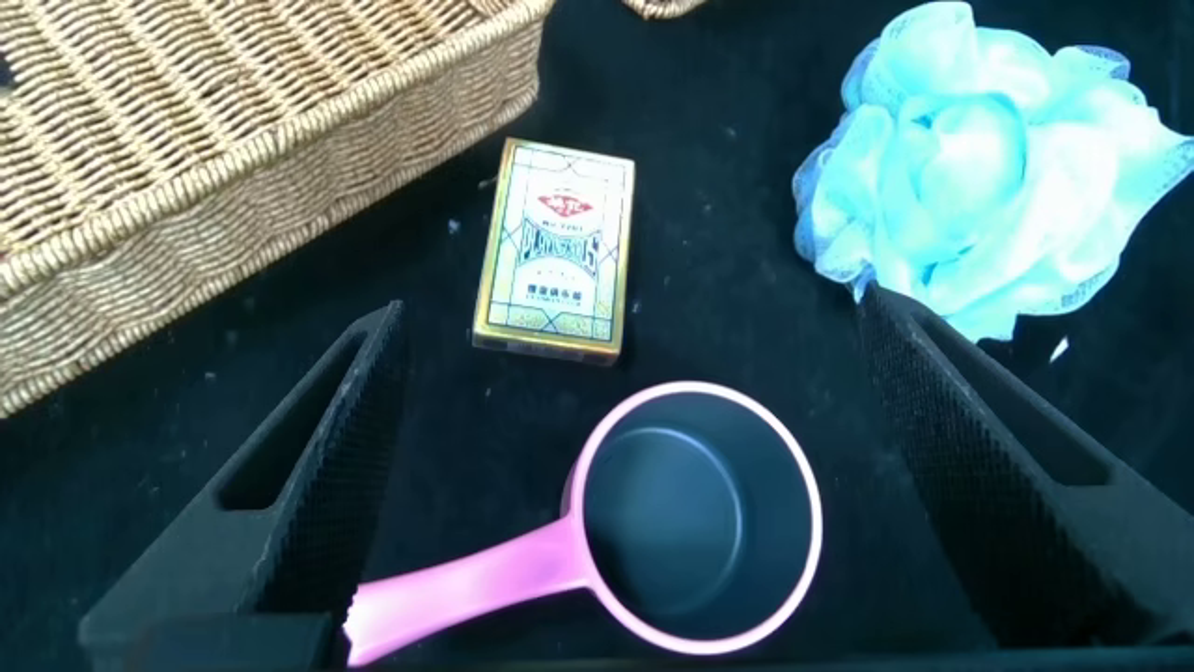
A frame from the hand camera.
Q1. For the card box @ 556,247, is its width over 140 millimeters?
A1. No

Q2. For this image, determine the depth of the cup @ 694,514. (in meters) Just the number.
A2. 0.249

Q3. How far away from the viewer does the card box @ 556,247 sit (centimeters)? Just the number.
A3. 25.8

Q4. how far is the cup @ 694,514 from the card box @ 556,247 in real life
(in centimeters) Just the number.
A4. 12.6

